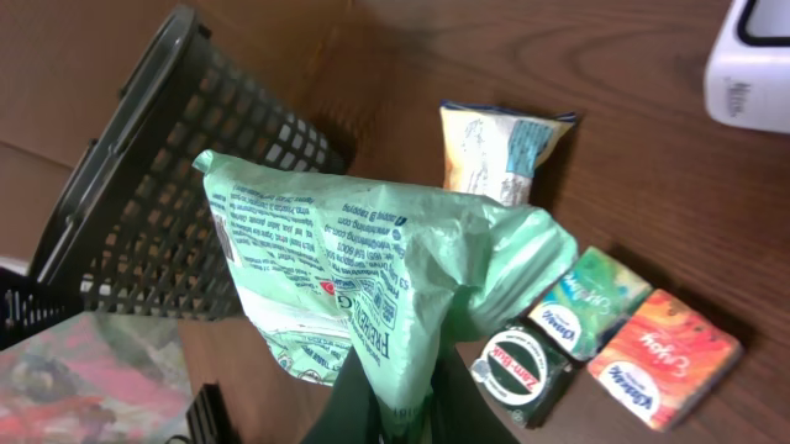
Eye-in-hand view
Assuming the basket @ (130, 252) stays put, should the orange packet @ (670, 353) be carried down or up in the picture to reach it?
a: up
b: down
a
If someone dragged the orange packet @ (670, 353) to the basket @ (130, 252), would that drag bring the object closer to the camera or farther from it?
a: farther
b: closer
a
what move in the camera's directions, left/right, up/down and forward/back, gets the mint packet @ (399, 265) to where the orange packet @ (670, 353) is?
a: 6.8 inches left, 2.9 inches up, 6.6 inches forward
b: 6.8 inches right, 2.9 inches down, 6.6 inches forward
c: 6.8 inches left, 2.9 inches down, 6.6 inches forward
d: 6.8 inches right, 2.9 inches up, 6.6 inches forward
b
Is the mint packet @ (399, 265) on the right-hand or left-hand side of the basket @ (130, 252) in this picture?
a: right
b: left
a
